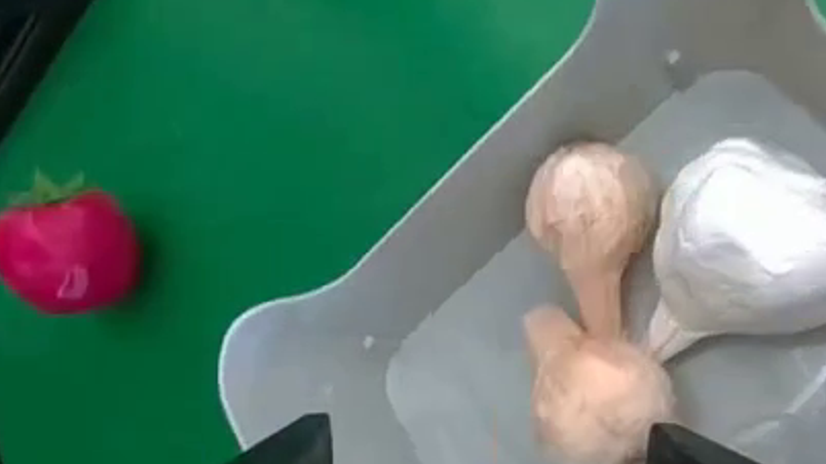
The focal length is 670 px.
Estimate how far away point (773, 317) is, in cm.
16.7
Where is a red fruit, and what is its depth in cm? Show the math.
Pixel: (64, 243)
Edge pixels: (20, 297), (116, 201)
Size in pixels = √((116 − 20)² + (297 − 201)²) = 136 px
Actual size ≈ 6.6 cm
Distance from the camera = focal length × actual size ÷ size in pixels = 670 × 6.6 ÷ 136 = 32.5 cm
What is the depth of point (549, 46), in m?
0.26
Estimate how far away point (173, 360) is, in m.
0.35
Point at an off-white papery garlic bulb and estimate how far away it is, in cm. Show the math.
Pixel: (603, 391)
Edge pixels: (554, 458), (612, 340)
Size in pixels = √((612 − 554)² + (458 − 340)²) = 131 px
Actual size ≈ 3.9 cm
Distance from the camera = focal length × actual size ÷ size in pixels = 670 × 3.9 ÷ 131 = 19.9 cm
